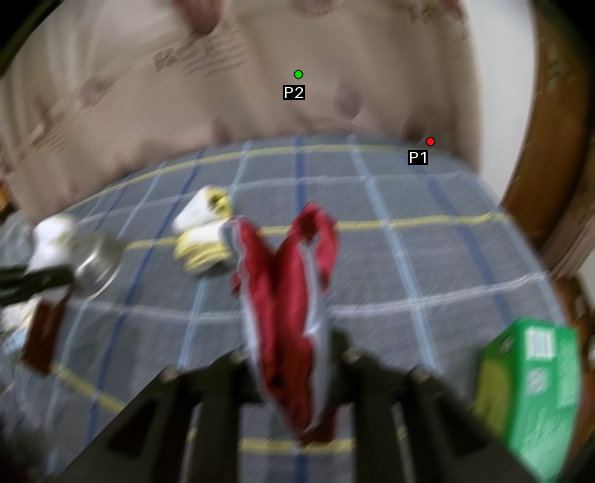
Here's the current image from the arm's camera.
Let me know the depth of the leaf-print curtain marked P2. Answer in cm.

About 33.6 centimetres

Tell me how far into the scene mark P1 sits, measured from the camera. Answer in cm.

About 42.4 centimetres

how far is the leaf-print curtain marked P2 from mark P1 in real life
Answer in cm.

About 33.2 centimetres

